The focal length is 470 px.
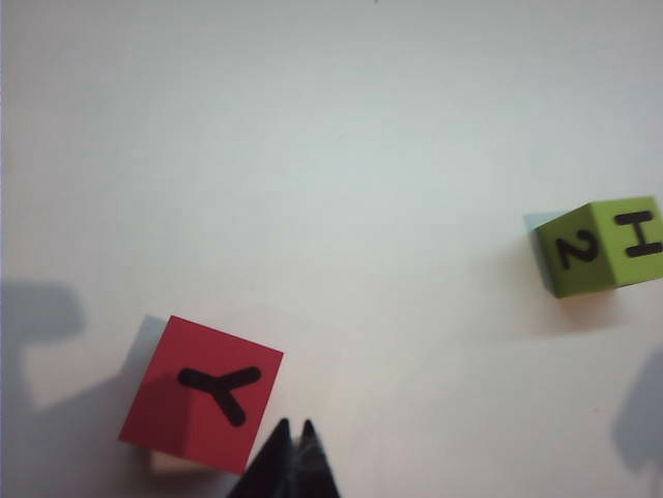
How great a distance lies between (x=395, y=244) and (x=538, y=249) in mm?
103

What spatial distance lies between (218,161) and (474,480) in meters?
0.232

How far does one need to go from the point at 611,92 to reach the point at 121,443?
1.382ft

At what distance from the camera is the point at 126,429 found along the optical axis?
0.180 meters

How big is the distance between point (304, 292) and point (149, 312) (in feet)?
0.267

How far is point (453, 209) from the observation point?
1.017 feet

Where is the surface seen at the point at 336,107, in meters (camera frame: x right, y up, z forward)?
(-0.003, 0.093, 0.308)

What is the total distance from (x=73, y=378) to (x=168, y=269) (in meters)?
0.067

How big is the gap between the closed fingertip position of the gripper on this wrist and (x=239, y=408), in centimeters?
10.6

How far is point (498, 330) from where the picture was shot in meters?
0.293

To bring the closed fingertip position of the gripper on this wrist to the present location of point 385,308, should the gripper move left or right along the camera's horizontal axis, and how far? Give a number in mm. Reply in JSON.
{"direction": "right", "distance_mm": 36}

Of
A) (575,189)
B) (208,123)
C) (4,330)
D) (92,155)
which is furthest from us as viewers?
(575,189)

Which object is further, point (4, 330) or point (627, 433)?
point (627, 433)

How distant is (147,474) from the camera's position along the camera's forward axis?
0.222 m

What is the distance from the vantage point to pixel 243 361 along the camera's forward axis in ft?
0.651

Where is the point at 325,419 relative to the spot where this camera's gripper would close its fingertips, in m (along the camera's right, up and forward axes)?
(0.002, -0.052, 0.156)

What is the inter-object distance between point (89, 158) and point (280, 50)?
13.6cm

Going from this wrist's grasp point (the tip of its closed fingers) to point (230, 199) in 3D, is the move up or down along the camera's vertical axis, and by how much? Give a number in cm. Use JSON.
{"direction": "up", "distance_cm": 6.7}

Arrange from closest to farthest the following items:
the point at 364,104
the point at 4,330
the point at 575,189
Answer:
the point at 4,330 → the point at 364,104 → the point at 575,189

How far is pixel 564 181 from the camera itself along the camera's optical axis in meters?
0.342

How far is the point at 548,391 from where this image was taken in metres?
0.290

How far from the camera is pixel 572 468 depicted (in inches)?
11.04

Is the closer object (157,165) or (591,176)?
(157,165)

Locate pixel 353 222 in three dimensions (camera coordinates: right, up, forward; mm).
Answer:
(8, 17, 288)

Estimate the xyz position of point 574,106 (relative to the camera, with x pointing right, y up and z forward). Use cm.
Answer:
(18.1, 11.2, 36.7)

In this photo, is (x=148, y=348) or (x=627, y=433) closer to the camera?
(x=148, y=348)

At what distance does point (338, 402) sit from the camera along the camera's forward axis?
10.03 inches
